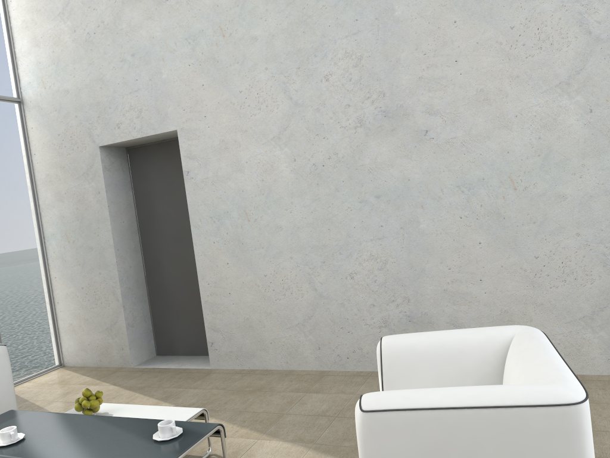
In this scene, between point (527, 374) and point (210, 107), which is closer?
point (527, 374)

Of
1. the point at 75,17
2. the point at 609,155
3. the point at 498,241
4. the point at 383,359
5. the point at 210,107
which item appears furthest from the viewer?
the point at 75,17

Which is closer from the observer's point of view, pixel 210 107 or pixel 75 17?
pixel 210 107

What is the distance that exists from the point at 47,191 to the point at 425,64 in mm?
3803

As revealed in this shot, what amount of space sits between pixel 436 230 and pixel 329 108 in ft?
3.95

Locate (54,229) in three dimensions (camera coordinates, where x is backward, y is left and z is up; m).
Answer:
(-5.25, 2.49, -0.01)

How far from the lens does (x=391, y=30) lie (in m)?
3.72

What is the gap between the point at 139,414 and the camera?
9.84ft

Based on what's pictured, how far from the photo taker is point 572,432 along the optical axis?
4.99 feet

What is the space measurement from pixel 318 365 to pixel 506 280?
5.21 ft

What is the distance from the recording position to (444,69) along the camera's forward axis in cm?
360

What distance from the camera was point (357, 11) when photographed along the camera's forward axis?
12.5 feet

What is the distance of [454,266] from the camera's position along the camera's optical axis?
371cm

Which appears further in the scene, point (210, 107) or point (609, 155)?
point (210, 107)

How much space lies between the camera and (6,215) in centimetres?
501

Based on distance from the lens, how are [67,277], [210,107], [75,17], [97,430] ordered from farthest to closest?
[67,277], [75,17], [210,107], [97,430]

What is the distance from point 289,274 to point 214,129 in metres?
1.36

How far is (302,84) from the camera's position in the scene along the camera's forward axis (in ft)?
13.2

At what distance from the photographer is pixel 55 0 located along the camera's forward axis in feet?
16.2

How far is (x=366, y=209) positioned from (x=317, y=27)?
1.40 m

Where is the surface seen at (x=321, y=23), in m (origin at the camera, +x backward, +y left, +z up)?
(-3.92, -0.13, 1.52)

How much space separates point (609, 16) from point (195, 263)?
377 centimetres

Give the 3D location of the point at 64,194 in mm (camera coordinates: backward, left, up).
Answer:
(-5143, 2340, 333)
